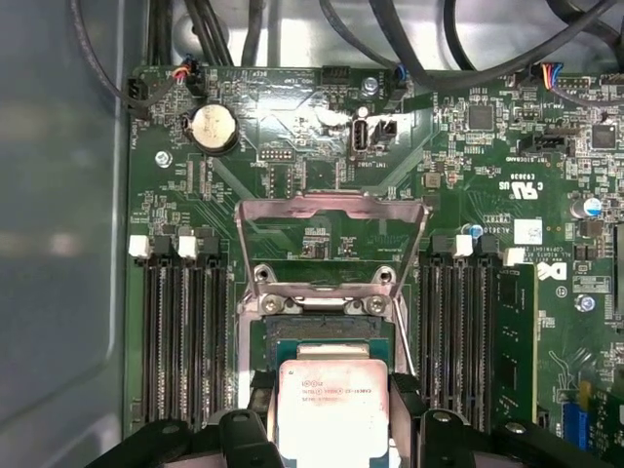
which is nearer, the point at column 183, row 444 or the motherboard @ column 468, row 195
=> the point at column 183, row 444
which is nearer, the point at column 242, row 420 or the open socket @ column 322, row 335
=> the point at column 242, row 420
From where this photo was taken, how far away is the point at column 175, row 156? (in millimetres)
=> 178 millimetres
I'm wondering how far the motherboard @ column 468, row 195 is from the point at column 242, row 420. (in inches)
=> 5.4 inches
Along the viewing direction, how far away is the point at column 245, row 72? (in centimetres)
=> 18.0 centimetres
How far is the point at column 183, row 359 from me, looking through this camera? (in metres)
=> 0.176 metres
